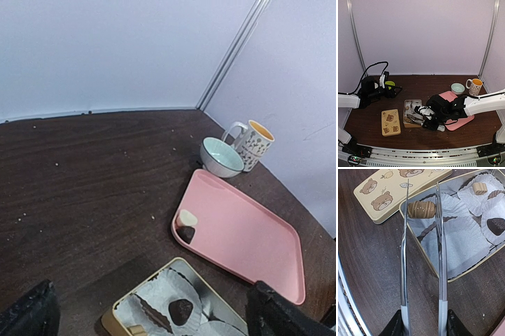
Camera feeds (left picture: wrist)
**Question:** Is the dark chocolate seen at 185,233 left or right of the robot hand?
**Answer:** Right for the dark chocolate seen at 185,233.

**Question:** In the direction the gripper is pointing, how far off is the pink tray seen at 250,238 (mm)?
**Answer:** 273 millimetres forward.

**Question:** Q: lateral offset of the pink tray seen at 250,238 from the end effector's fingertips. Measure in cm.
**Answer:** From here, 19.0 centimetres right.

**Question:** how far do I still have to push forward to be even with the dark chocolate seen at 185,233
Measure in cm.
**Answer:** The dark chocolate seen at 185,233 is 21.7 centimetres ahead.

